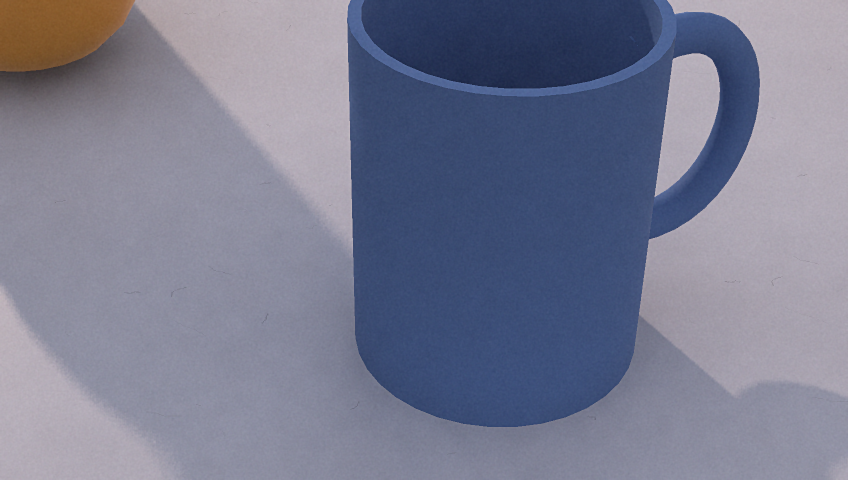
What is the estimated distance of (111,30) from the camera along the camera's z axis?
44.5 cm

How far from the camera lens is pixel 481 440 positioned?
0.32m

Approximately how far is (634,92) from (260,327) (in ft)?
0.40

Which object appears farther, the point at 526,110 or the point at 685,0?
the point at 685,0

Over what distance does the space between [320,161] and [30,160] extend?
87mm

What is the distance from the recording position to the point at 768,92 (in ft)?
1.48

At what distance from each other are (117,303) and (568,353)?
0.12 m

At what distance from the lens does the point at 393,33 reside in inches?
12.76

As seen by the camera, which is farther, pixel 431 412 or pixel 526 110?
pixel 431 412

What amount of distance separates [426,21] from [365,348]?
81mm

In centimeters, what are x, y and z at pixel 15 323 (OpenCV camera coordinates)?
(-10.5, 2.1, 35.2)

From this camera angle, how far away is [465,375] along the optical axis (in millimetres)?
315

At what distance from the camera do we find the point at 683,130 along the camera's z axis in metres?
0.43

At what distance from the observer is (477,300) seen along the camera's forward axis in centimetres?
30.2

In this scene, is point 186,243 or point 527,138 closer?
point 527,138

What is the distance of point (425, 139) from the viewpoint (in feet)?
0.93

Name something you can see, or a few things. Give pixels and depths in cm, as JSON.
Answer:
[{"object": "mug", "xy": [520, 191], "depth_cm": 28.4}]

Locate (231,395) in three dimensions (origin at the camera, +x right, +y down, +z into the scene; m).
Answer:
(-0.046, 0.038, 0.332)
